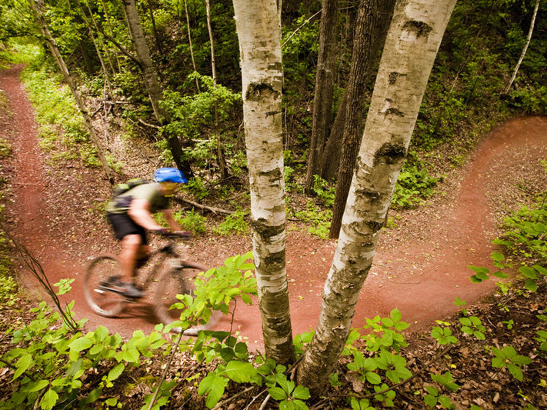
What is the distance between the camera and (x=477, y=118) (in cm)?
1607

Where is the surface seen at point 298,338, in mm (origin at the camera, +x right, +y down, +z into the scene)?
(284, 1541, 2810)

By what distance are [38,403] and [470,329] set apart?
422cm

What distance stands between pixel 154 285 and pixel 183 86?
11.3 m

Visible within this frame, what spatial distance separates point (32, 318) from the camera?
12.8 feet

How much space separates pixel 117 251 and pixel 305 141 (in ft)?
31.0

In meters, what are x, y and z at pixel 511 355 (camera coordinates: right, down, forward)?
(2.06, 1.31, 2.21)

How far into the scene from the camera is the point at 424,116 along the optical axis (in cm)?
1469

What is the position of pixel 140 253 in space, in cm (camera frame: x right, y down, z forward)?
(-250, 91, 440)

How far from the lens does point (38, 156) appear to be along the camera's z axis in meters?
9.15

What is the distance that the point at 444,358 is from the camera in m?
3.36

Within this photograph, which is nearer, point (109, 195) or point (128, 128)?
point (109, 195)

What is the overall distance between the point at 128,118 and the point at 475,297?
14.9m

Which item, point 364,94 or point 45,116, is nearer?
point 364,94

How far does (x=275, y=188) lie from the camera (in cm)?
187

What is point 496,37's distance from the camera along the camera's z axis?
18.9 m

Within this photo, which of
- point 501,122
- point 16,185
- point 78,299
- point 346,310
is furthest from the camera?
point 501,122

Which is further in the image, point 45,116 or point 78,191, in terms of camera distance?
point 45,116

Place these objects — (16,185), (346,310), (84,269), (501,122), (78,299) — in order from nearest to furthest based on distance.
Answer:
(346,310)
(78,299)
(84,269)
(16,185)
(501,122)

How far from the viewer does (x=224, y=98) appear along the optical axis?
8.75 m

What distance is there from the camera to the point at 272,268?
83.0 inches

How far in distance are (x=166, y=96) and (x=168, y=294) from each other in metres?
8.77

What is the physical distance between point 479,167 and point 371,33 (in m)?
11.9
